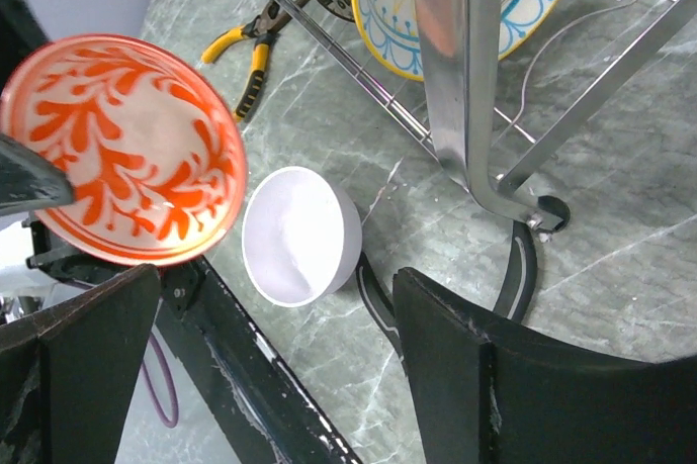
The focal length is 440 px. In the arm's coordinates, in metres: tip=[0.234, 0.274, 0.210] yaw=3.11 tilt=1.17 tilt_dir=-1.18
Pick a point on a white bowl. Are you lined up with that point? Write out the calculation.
White bowl: at (301, 234)
Going straight down, the gripper lands at: (495, 274)
Gap right in the image ≈ -0.168 m
Gap up in the image ≈ 0.037 m
Image right, in the arm's axes = (cos(yaw), sin(yaw)) = (cos(3.11), sin(3.11)) = (-1.000, 0.032)
Image up, in the arm's axes = (-sin(yaw), cos(yaw)) = (-0.032, -1.000)
Move = gap right × image right + gap up × image up = -0.168 × (-1.000, 0.032) + 0.037 × (-0.032, -1.000) = (0.167, -0.042) m
Target = tip + move = (0.234, 0.274) + (0.167, -0.042) = (0.401, 0.232) m
Length of the move = √(0.167² + (-0.042)²) = 0.172 m
Lined up (within 0.02 m)? 0.172 ≥ 0.02, so no
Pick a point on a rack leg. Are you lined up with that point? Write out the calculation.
Rack leg: at (456, 1)
Going straight down, the gripper lands at: (495, 274)
Gap right in the image ≈ 0.073 m (measured parallel to the ground, though from here the point appears left of the landing spot)
Gap up in the image ≈ 0.058 m
Image right, in the arm's axes = (cos(yaw), sin(yaw)) = (cos(3.11), sin(3.11)) = (-1.000, 0.032)
Image up, in the arm's axes = (-sin(yaw), cos(yaw)) = (-0.032, -1.000)
Move = gap right × image right + gap up × image up = 0.073 × (-1.000, 0.032) + 0.058 × (-0.032, -1.000) = (-0.075, -0.056) m
Target = tip + move = (0.234, 0.274) + (-0.075, -0.056) = (0.159, 0.218) m
Length of the move = √((-0.075)² + (-0.056)²) = 0.094 m
Lined up (within 0.02 m)? 0.094 ≥ 0.02, so no
